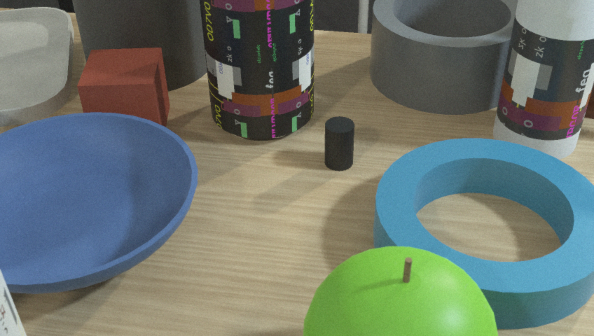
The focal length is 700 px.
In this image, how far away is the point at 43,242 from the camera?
0.352m

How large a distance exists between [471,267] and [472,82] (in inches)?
6.28

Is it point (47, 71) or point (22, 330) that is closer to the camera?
point (22, 330)

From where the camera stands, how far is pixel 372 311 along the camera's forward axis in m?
0.237

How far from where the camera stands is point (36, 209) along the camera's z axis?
0.372m

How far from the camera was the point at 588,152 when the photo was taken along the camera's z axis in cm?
41.1

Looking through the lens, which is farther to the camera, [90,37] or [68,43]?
[68,43]

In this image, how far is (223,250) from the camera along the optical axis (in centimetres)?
35.1

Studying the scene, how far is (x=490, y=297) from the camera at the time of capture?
29.9 cm

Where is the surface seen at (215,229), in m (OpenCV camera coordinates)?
(-0.042, 0.032, 0.364)

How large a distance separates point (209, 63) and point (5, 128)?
0.461 feet

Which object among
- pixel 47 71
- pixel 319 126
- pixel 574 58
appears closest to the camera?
pixel 574 58

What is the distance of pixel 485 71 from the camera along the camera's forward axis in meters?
0.427

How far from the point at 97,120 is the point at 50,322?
12.4 cm

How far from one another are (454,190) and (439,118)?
7.4cm

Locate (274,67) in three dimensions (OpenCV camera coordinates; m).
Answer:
(-0.013, -0.056, 0.388)

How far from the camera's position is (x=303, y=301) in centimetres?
32.5
